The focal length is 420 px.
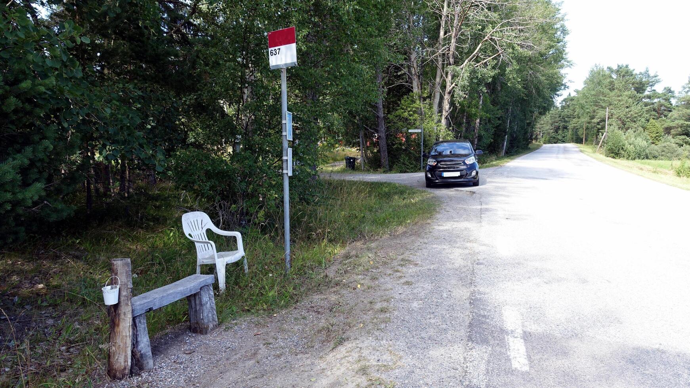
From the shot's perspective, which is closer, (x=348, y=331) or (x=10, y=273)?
(x=348, y=331)

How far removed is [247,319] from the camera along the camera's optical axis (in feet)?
14.5

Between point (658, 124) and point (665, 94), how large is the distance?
13840mm

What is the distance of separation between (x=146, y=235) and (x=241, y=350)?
4.80 meters

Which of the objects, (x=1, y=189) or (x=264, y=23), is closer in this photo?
(x=1, y=189)

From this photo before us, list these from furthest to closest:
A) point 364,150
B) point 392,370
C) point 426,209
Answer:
1. point 364,150
2. point 426,209
3. point 392,370

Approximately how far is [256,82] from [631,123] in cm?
7741

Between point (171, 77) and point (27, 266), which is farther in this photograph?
point (171, 77)

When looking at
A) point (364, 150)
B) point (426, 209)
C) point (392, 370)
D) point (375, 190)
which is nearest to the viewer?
point (392, 370)

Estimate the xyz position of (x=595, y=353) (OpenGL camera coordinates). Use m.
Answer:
(1.98, -1.26, -3.30)

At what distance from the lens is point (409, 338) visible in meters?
3.65

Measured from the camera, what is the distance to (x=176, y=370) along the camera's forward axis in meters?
3.43

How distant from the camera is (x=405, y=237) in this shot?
7402 millimetres

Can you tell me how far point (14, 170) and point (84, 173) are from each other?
2.27 m

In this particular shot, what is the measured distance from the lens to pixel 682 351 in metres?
3.27

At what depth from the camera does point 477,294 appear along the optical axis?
181 inches

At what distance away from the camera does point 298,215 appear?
8.84 meters

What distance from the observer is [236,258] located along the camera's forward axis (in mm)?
5215

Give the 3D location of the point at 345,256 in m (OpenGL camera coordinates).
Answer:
(0.01, -0.96, -6.39)

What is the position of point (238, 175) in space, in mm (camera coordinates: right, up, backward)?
(-1849, 321, -7262)

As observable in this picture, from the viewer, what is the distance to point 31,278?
5.65 m

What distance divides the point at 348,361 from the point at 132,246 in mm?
5273

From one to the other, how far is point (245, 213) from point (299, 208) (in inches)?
80.5
